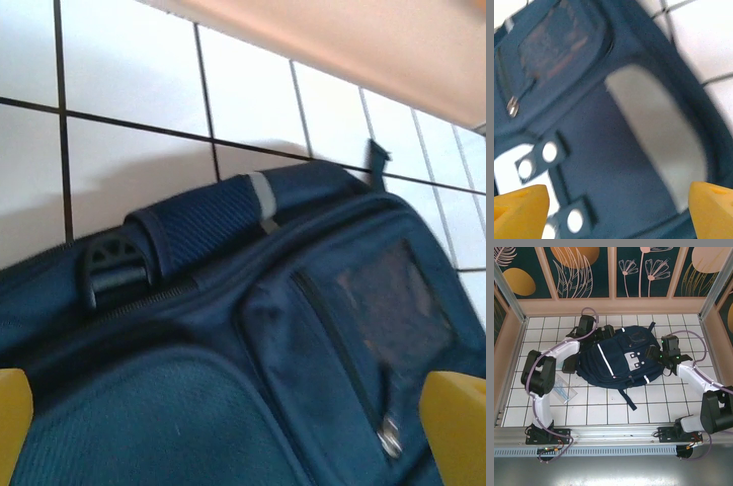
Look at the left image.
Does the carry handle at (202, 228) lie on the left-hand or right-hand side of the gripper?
left

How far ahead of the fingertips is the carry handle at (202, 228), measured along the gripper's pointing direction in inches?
4.7in

